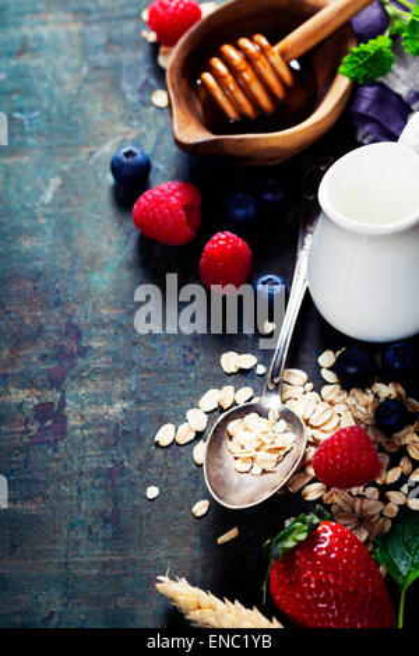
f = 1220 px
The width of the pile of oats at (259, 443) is 2.1 centimeters.
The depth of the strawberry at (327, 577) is 38.0 centimeters.
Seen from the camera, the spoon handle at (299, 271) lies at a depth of 45.2 centimeters.
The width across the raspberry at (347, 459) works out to 1.9 centimeters.
